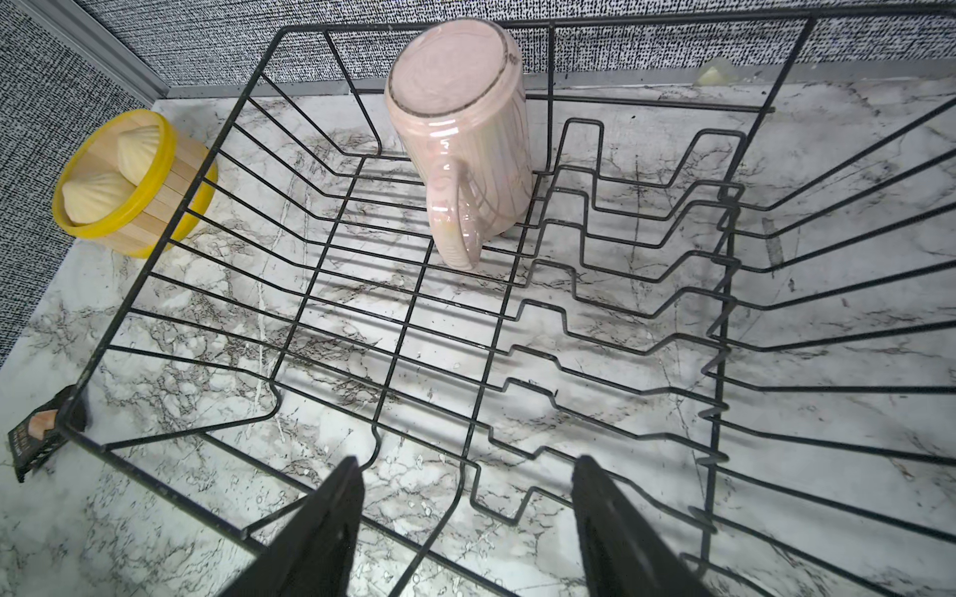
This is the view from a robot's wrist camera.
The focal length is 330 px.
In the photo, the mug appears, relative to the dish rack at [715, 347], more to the left.
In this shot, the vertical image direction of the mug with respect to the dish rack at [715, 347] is up.
